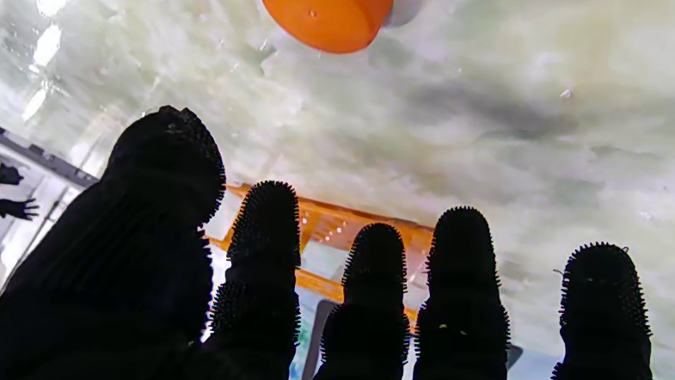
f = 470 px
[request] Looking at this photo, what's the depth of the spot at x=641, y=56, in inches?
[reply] Roughly 4 in from the viewpoint.
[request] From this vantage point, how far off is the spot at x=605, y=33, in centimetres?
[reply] The camera is 11 cm from the spot at x=605, y=33.
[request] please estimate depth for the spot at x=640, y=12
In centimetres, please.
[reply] 10 cm from the camera.
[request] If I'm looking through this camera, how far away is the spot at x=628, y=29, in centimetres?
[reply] 11 cm, roughly.
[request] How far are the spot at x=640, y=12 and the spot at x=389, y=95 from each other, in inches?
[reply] Around 3 in, point to point.
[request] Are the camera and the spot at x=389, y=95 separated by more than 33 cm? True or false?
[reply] False
